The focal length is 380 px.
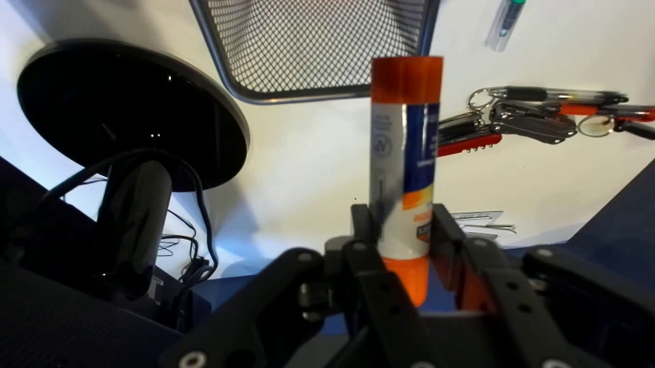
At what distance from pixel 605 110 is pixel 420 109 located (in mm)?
339

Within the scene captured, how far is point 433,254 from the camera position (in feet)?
0.526

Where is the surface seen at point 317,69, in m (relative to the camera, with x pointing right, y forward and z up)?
(-0.007, 0.192, 0.060)

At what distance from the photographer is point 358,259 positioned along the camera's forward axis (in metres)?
0.117

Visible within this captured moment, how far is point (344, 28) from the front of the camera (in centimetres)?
19.7

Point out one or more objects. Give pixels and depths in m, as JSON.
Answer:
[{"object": "glue stick", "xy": [404, 153], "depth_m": 0.137}]

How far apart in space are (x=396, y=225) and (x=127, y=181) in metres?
0.252

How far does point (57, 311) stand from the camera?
8.55 inches

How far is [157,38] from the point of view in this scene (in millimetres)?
283

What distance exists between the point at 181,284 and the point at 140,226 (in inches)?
6.99

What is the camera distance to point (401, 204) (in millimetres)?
144

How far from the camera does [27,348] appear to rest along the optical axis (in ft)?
0.631

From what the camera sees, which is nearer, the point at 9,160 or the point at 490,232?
the point at 9,160

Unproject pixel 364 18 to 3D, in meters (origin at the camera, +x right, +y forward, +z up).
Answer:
(0.018, 0.197, 0.088)

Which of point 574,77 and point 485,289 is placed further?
point 574,77

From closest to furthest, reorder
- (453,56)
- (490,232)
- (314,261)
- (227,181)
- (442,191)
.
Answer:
(314,261) → (453,56) → (227,181) → (442,191) → (490,232)

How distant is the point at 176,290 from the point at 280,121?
0.238m

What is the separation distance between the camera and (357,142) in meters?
0.402
